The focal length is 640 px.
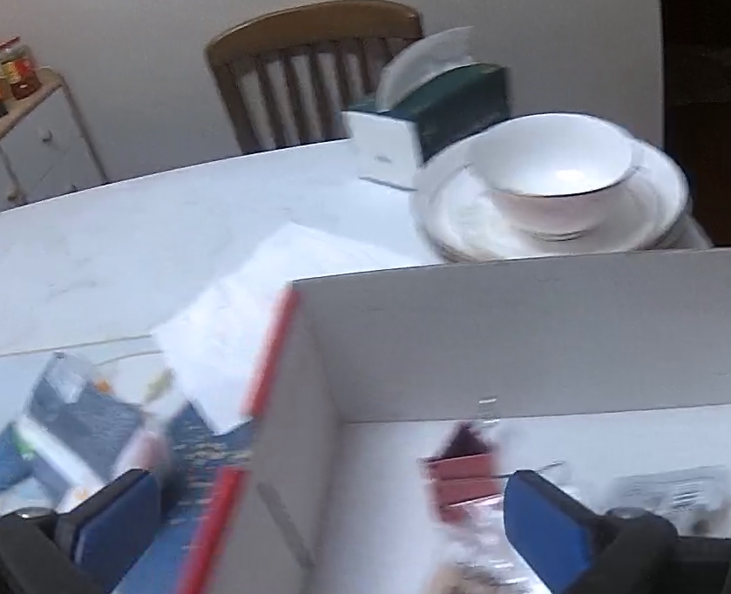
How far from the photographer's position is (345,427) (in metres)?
0.379

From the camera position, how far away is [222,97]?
4.239ft

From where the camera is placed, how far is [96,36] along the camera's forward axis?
4.054 ft

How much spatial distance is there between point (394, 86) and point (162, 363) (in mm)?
305

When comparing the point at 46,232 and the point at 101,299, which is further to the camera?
the point at 46,232

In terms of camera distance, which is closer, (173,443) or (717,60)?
(173,443)

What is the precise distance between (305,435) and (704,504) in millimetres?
195

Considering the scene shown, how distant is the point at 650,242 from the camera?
1.257 ft

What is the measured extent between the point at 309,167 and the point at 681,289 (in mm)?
451

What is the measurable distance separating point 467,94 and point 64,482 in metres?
0.461

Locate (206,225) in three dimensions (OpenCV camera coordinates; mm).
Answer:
(-155, -71, 619)

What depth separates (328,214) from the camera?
0.583 m

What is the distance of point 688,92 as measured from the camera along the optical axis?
89.85 inches

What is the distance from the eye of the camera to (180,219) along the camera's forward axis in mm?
638

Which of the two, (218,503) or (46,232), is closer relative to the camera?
(218,503)

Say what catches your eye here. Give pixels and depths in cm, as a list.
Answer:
- white desk (71, 266): 62.2 cm
- wooden side cabinet (18, 144): 112.6 cm
- box (567, 327): 31.5 cm

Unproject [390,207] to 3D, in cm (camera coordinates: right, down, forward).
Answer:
(2.2, -7.9, 57.1)

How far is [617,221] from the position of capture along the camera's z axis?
421mm
